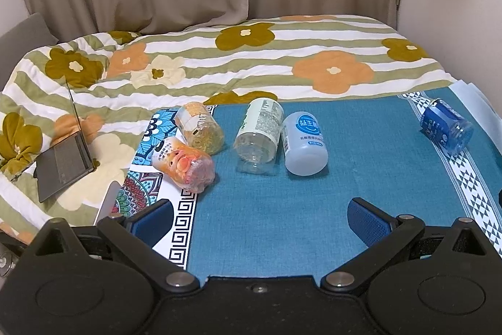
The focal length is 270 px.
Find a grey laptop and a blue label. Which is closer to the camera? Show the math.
Grey laptop: at (66, 162), depth ≈ 70.0 cm
Blue label: at (306, 124), depth ≈ 37.5 cm
Compare the depths: 37.5 < 70.0
Answer: blue label
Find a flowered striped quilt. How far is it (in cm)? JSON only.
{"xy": [121, 76], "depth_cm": 106.6}
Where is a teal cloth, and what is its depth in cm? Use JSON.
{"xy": [282, 224], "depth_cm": 33.5}
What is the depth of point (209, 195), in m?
0.376
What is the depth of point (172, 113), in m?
0.525
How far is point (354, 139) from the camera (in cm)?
42.8
